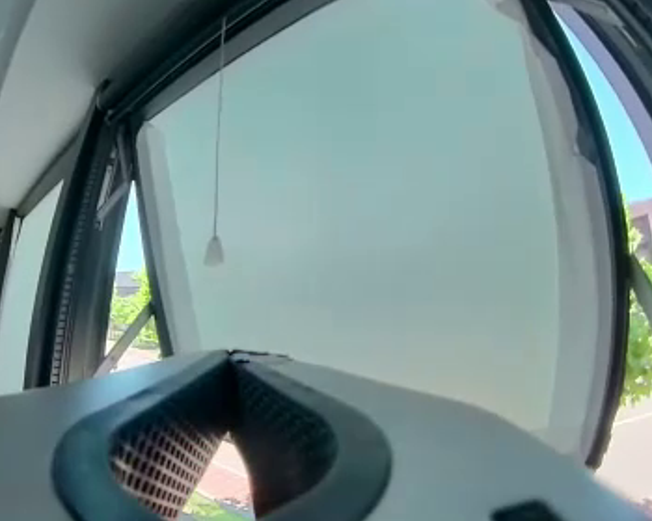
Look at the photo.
Input: Find the distance between the spot at (177, 311) and the spot at (410, 328). Measure in cm.
Output: 48.3 centimetres
Input: what is distance between the spot at (172, 19) and the spot at (43, 356)
Measure in cm.
Output: 75.6 centimetres
Input: What's the straight distance from the spot at (8, 328) over to the spot at (291, 203), in cm?
Output: 192.2 centimetres
Input: Which one is deeper in the image, the spot at (8, 328) or the spot at (172, 19)?
Output: The spot at (8, 328)
Input: Does the gap between the lens and the spot at (410, 328) exceed 25 centimetres? Reply YES or NO.
Output: YES
Input: How far does the spot at (287, 300) lie from the point of view of this shot, in cm?
Output: 48.7 centimetres
Input: State how much farther from the camera the spot at (177, 311) is than the spot at (291, 203). Measure in cm.
Output: 13.2 centimetres
